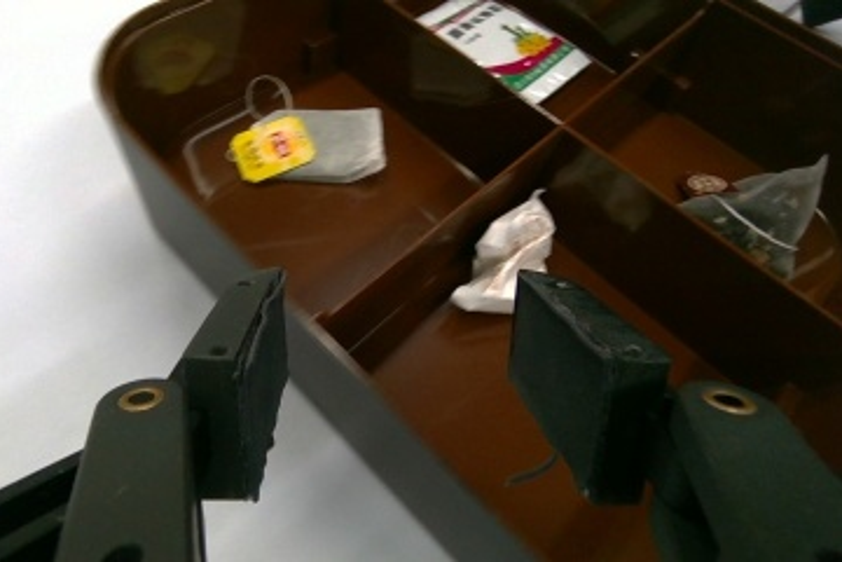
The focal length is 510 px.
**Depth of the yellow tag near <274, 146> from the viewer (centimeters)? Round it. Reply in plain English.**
The camera sees the yellow tag near <274, 146> at a depth of 22 cm.

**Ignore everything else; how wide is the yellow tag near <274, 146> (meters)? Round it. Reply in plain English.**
The width across the yellow tag near <274, 146> works out to 0.03 m.

